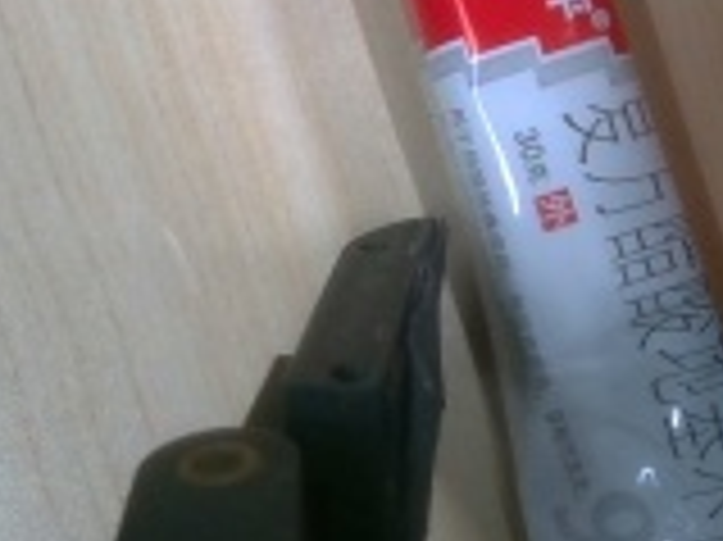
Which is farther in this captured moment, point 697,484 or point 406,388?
point 697,484

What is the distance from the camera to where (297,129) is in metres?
0.116

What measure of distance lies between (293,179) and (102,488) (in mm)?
41

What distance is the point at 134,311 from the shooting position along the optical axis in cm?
11.7

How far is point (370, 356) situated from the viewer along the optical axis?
0.073 meters

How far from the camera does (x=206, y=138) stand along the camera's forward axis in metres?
0.116

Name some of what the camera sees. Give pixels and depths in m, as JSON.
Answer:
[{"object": "tube", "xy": [547, 97], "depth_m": 0.097}]

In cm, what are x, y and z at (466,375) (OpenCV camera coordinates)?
(1.3, 1.2, 11.8)

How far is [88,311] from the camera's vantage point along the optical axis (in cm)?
11.7

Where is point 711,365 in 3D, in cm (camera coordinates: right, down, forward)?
(3.6, 1.0, 9.8)

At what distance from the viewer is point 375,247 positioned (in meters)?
0.093

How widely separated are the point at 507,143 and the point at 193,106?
3.9 cm

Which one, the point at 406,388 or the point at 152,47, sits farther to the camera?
the point at 152,47

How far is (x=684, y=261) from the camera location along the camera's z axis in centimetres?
9.8

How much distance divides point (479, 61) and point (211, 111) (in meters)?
0.035

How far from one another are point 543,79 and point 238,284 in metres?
0.043

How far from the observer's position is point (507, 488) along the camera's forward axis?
0.118 metres
